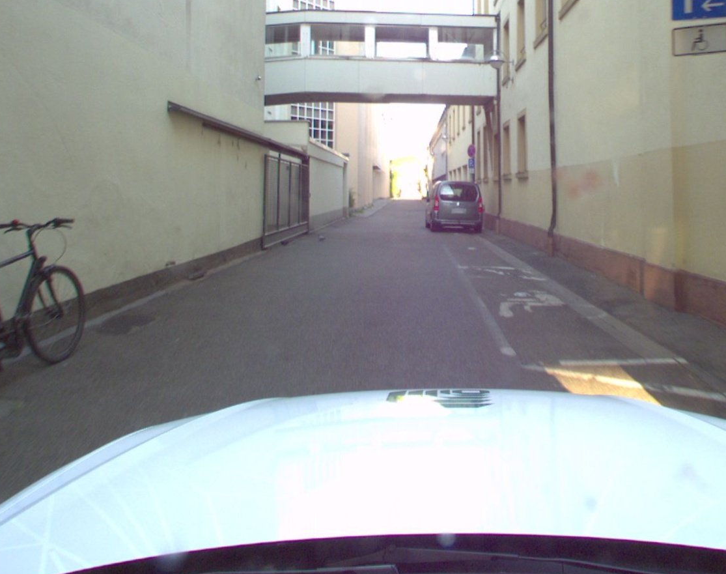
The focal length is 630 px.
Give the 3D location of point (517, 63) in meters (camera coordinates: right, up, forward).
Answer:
(4.32, 6.04, 16.36)

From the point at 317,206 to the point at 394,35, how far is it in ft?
21.8

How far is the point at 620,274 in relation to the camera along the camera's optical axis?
8515mm

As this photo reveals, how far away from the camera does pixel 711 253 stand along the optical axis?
589cm

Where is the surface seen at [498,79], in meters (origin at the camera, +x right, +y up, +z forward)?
(4.48, 6.60, 19.45)

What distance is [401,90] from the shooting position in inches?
778

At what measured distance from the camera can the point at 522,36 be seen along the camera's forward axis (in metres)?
16.0

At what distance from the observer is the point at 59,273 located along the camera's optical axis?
5356 mm

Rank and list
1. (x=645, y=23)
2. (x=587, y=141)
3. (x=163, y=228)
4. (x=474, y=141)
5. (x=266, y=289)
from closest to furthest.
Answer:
1. (x=645, y=23)
2. (x=163, y=228)
3. (x=266, y=289)
4. (x=587, y=141)
5. (x=474, y=141)

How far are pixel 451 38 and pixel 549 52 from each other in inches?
398

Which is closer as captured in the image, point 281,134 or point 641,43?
point 641,43

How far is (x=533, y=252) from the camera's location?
14181 millimetres

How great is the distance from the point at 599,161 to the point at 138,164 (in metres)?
6.52

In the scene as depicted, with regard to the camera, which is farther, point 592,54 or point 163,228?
point 592,54

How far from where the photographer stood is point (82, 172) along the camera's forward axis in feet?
20.3

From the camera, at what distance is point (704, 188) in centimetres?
587

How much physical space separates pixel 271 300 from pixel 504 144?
13.1m

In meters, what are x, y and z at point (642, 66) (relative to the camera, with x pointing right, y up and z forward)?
(3.40, 2.58, 6.98)

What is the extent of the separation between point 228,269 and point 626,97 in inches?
268

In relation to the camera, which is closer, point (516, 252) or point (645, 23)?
point (645, 23)

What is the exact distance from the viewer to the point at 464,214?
840 inches

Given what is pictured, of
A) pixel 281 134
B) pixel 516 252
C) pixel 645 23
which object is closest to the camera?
pixel 645 23

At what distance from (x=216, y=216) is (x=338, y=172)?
17801 mm
